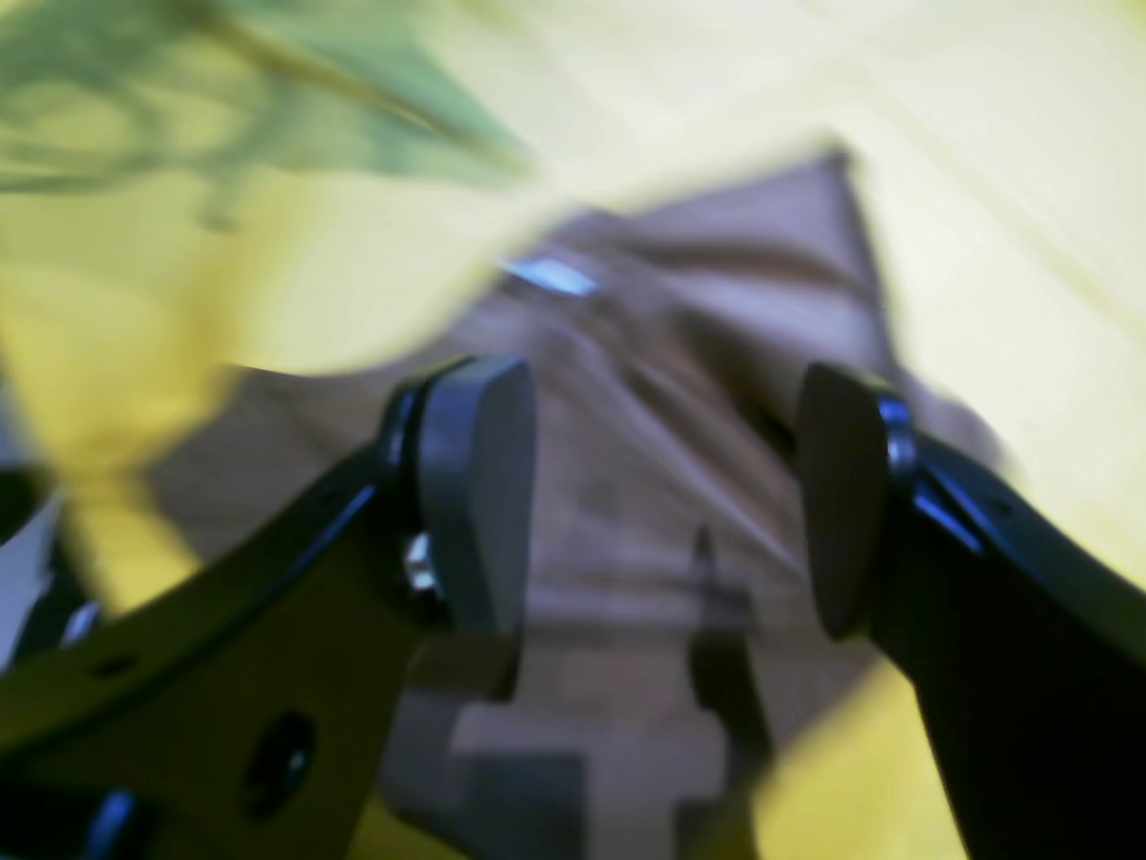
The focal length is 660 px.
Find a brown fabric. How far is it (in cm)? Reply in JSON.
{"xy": [578, 744], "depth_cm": 21.3}
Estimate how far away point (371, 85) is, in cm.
29.3
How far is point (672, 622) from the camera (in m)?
0.231
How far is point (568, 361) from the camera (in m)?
0.261
